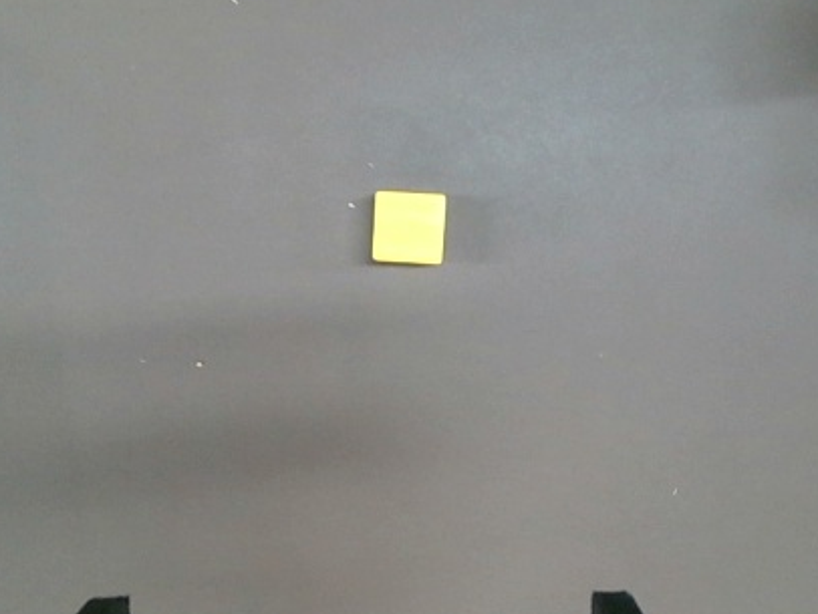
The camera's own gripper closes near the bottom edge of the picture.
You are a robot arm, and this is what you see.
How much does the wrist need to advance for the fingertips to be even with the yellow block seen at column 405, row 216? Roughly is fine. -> 16in
